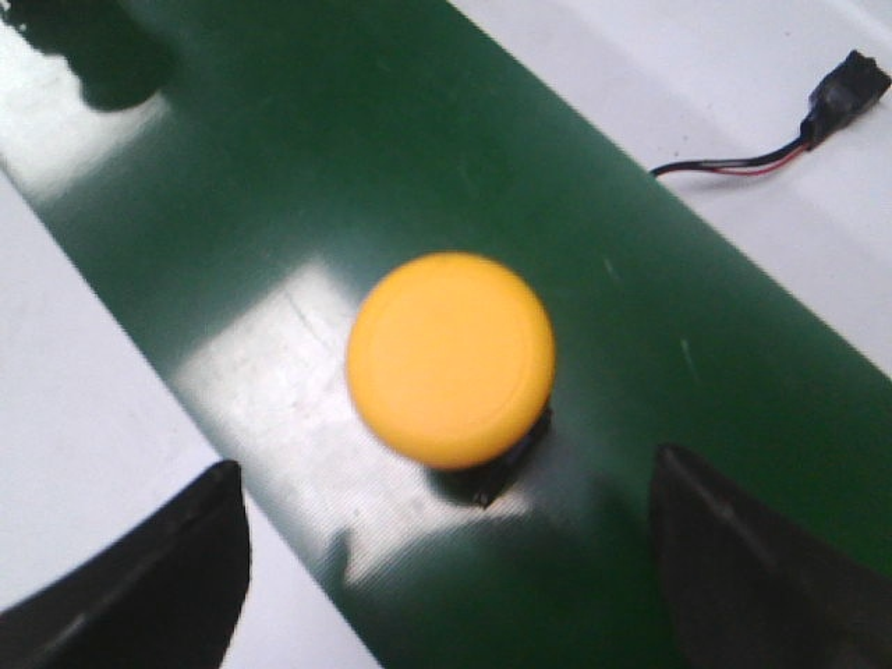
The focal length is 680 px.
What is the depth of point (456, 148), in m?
0.22
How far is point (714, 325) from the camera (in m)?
0.20
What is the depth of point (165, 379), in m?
0.21
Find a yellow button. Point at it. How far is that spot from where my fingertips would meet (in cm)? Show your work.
Where the fingertips would meet: at (459, 506), depth: about 11.7 cm
Yellow button: at (450, 349), depth: about 12.1 cm
Ahead = object depth - fingertip depth = 12.1 - 11.7 = 0.4 cm
Right of the fingertips: about -0.1 cm
Down from the fingertips: about -2.6 cm
Total distance = sqrt(ahead^2 + right^2 + down^2) = sqrt(0.4^2 + (-0.1)^2 + (-2.6)^2) = 2.6 cm
